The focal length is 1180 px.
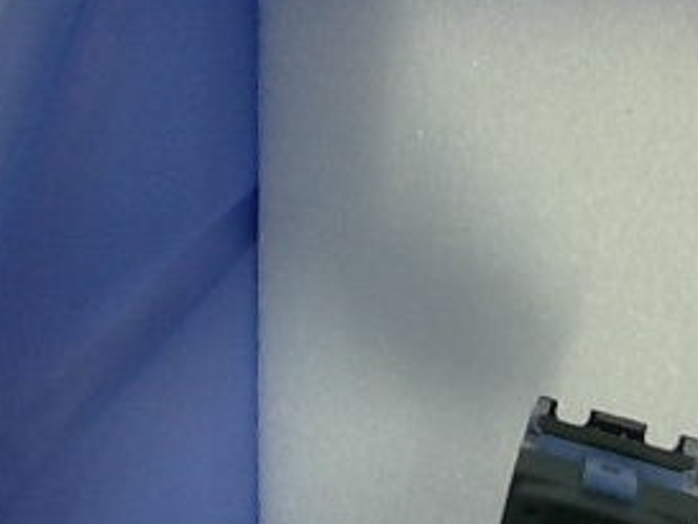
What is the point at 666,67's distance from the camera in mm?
212

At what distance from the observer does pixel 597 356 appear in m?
0.233

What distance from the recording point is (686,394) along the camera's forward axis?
231 mm

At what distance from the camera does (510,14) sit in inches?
8.45

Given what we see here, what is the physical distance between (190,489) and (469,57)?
0.308 feet

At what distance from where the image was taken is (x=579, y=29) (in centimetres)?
21.3

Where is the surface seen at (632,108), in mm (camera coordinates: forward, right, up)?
(215, 53, 29)

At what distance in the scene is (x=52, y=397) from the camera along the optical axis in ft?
0.523

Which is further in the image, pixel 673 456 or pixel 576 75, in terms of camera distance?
pixel 576 75

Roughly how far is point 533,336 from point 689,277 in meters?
0.033

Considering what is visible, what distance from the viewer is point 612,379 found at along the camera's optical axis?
0.233 metres

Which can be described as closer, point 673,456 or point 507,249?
point 673,456

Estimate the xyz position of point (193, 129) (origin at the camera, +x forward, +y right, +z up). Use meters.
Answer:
(0.200, -0.026, 0.022)

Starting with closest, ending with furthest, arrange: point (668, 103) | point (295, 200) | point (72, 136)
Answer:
point (72, 136)
point (668, 103)
point (295, 200)

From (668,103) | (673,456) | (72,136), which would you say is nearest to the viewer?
(72,136)

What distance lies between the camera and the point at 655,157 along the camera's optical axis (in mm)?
217

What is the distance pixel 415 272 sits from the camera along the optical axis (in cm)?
23.5

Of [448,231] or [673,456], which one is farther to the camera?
[448,231]

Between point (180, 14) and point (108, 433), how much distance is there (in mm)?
65

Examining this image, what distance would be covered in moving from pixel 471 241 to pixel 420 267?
0.012m

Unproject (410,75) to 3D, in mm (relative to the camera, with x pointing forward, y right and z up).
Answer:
(222, 12, 35)

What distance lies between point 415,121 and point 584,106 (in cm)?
3.2

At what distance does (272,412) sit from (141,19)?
4.06 inches
